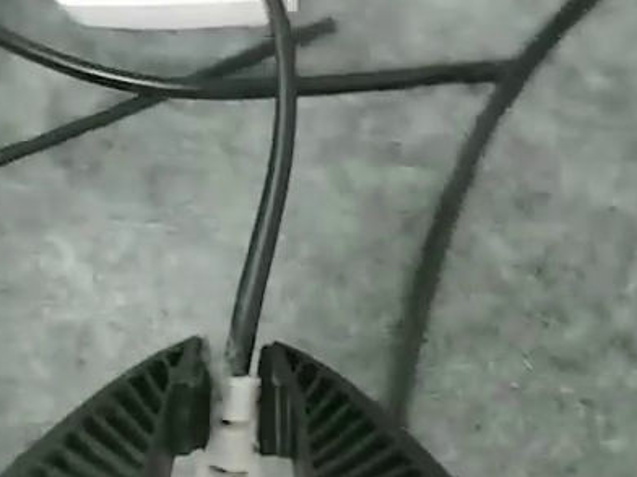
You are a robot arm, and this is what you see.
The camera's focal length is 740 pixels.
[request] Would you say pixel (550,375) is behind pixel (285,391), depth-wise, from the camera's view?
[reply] yes
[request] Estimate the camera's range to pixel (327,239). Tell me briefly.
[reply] 16.5 centimeters, roughly.
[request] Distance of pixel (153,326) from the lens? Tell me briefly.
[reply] 16.4 centimeters.
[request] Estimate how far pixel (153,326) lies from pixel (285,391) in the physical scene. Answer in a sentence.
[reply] They're about 5.7 centimeters apart.
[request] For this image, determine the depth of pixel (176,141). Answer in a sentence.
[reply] That's 16.3 centimeters.
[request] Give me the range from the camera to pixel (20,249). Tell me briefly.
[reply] Approximately 16.2 centimeters.
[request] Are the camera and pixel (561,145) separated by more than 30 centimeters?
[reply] no
